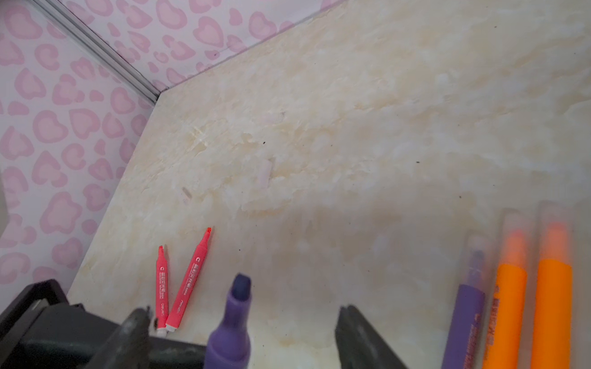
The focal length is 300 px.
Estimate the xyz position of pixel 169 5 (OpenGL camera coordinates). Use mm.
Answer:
(-266, 357, -570)

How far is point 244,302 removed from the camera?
94 mm

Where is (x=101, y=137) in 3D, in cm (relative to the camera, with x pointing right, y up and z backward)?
(-49.8, 11.0, -68.7)

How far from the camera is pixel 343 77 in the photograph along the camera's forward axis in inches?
16.38

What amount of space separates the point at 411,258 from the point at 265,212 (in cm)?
16.8

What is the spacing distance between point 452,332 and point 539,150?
0.147 metres

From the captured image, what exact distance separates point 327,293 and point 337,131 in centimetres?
17.5

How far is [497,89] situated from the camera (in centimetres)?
30.5

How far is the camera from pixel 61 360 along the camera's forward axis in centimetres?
10.5

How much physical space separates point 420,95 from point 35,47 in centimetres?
77.7

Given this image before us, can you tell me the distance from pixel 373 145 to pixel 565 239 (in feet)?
0.526

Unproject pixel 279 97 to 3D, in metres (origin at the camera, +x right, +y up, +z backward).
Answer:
(-0.028, 0.130, -0.470)

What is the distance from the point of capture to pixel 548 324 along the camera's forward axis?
0.213 m

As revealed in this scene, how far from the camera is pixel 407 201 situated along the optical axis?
30.0 cm

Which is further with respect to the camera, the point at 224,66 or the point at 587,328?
the point at 224,66

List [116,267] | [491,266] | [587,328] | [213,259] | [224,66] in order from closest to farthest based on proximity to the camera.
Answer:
[587,328] < [491,266] < [213,259] < [116,267] < [224,66]

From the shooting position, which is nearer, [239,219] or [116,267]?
[239,219]

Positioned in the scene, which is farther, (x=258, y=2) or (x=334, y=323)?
(x=258, y=2)

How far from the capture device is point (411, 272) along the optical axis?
273 mm

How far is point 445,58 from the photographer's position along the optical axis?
347 mm

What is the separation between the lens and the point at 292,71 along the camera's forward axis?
0.482 meters

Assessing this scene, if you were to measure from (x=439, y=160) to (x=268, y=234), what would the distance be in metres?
0.188

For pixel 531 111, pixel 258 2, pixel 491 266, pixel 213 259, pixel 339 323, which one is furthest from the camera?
pixel 258 2
